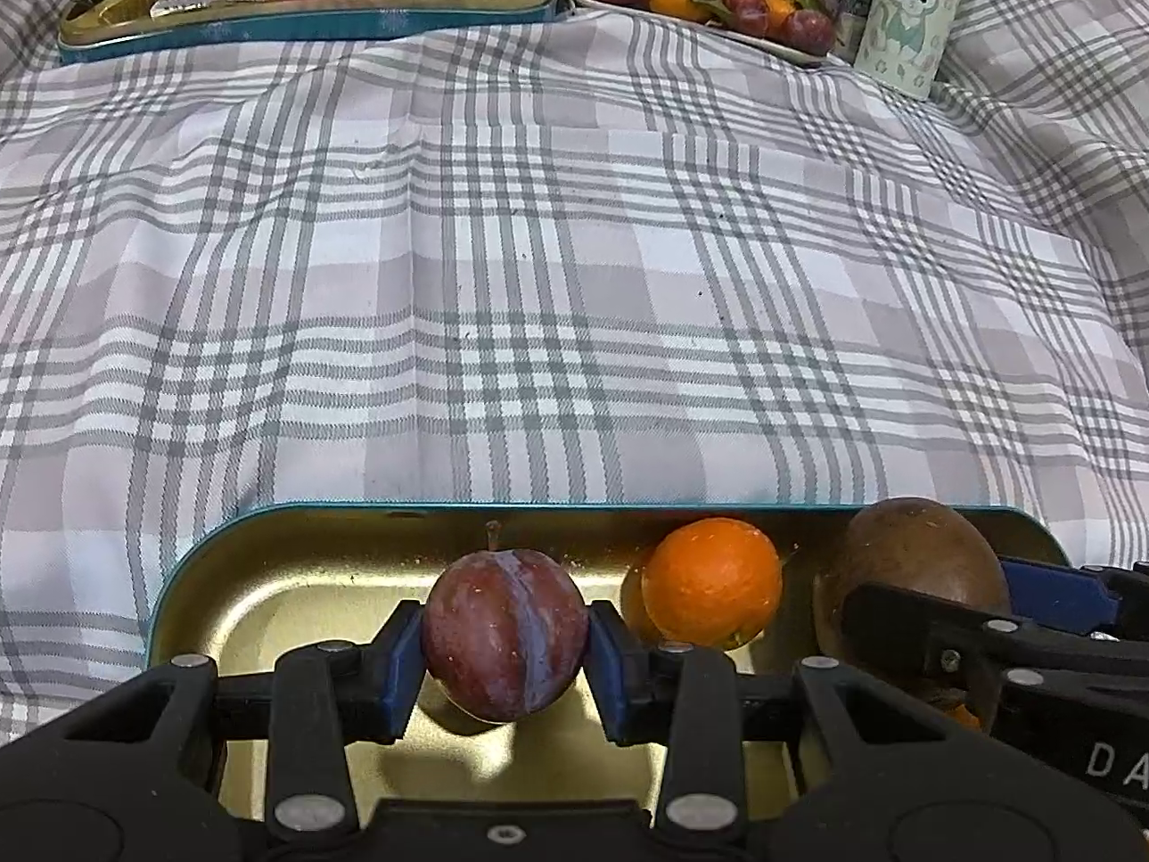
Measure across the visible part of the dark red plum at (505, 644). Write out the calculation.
True span: about 3.8 cm
Endpoints: (505, 550), (505, 723)
Span in pixels = 723 - 550 = 173 px
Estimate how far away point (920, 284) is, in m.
0.259
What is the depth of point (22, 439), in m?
0.175
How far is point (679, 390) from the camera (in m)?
0.211
